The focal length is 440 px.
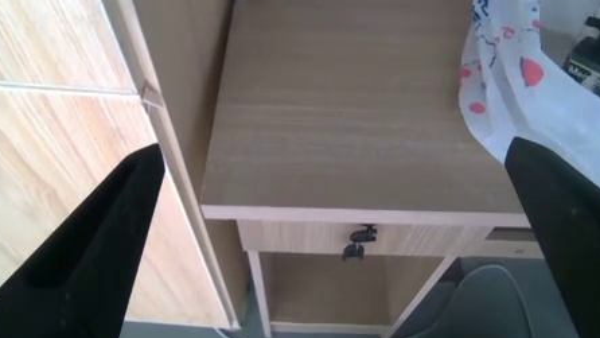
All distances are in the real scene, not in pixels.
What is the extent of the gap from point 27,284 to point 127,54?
0.29 m

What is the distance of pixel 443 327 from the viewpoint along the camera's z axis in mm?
1070

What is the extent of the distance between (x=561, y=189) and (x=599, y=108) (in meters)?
0.35

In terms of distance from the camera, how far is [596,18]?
45.8 centimetres

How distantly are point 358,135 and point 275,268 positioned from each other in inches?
23.87

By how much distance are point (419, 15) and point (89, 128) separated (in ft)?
1.46

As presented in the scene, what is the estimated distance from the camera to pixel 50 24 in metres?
0.31

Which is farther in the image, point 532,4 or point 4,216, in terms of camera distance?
point 4,216

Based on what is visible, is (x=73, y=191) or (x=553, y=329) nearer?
(x=73, y=191)

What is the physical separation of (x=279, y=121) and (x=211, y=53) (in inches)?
5.16

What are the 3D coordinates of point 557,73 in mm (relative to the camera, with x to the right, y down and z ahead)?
(229, -85, 405)

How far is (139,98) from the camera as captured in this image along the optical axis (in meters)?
0.37

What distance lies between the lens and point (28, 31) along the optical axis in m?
0.32

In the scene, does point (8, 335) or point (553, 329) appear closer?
point (8, 335)

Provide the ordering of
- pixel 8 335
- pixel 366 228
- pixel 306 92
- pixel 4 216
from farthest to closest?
pixel 4 216, pixel 306 92, pixel 366 228, pixel 8 335

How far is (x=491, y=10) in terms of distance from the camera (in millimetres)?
496

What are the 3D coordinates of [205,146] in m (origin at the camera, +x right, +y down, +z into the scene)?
(-0.116, -0.026, 0.538)

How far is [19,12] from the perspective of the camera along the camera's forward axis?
30.3 cm

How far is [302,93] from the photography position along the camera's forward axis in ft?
1.71

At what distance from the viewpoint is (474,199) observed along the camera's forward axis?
45.0 cm

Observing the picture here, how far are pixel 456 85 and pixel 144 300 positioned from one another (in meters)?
0.68

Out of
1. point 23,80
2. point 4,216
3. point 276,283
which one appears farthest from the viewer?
point 276,283

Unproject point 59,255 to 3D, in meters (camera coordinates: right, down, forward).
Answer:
(-0.048, 0.017, 0.087)
